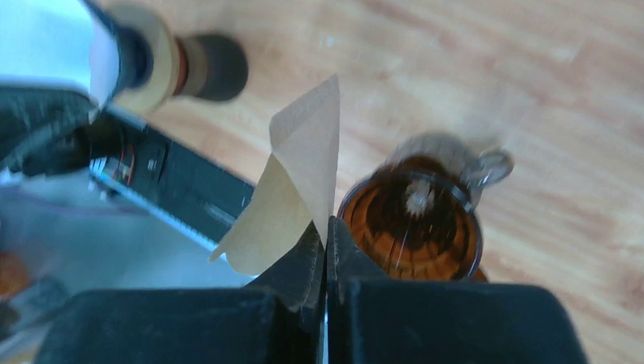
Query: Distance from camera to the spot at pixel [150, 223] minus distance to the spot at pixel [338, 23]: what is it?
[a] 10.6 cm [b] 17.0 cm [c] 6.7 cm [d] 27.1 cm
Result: [b]
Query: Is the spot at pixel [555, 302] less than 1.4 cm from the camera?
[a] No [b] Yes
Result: [a]
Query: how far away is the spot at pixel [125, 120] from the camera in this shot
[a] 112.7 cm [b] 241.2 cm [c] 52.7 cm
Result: [c]
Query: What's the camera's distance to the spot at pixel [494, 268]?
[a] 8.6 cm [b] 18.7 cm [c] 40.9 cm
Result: [c]
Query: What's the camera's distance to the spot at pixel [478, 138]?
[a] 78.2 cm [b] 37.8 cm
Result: [b]
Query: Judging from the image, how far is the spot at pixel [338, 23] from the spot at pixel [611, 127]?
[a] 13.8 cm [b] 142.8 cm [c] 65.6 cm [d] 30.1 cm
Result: [d]
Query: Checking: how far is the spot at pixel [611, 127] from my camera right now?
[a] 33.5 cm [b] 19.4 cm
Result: [a]
